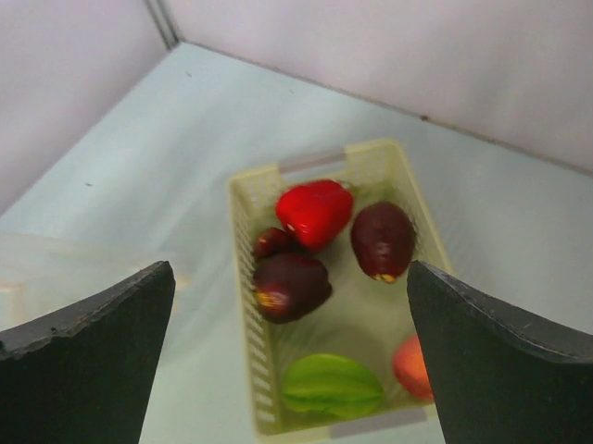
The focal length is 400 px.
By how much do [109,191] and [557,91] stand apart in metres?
0.604

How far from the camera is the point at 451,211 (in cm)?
50.4

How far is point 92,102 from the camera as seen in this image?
698 millimetres

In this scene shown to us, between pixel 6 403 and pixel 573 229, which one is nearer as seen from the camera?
pixel 6 403

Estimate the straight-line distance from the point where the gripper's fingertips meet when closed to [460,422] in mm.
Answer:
73

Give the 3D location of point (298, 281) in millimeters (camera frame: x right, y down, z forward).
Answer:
(2, 62, 411)

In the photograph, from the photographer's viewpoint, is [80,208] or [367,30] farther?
[80,208]

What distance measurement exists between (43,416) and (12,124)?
2.246 feet

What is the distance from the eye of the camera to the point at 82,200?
595 millimetres

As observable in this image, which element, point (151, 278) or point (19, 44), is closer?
point (151, 278)

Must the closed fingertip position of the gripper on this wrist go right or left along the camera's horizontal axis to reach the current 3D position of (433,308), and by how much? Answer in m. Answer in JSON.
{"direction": "right", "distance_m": 0.045}

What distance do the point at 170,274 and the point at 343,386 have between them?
278 millimetres

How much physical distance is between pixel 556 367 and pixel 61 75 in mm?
754

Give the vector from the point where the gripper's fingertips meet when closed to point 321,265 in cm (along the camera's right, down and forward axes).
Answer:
(2.9, 2.9, 28.2)

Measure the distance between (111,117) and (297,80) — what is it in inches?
12.81

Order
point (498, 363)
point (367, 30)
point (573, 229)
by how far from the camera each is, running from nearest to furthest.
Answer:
point (498, 363) < point (573, 229) < point (367, 30)

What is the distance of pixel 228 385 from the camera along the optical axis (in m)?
0.434

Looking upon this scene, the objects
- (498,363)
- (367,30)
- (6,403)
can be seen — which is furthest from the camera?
(367,30)

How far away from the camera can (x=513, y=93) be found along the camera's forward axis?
0.481 m

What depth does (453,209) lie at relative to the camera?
50.6 cm

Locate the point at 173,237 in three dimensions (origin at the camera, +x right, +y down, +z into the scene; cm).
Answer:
(-16.7, 2.1, 54.0)

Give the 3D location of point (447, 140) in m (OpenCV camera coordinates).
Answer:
(0.211, -0.115, 0.561)

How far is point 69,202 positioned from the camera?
23.51 inches

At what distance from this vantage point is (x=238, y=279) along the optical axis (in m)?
0.405

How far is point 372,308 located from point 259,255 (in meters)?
0.141

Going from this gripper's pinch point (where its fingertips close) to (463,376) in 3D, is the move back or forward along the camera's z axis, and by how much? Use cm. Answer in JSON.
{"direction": "back", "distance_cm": 4.7}

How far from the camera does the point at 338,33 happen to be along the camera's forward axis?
0.548m
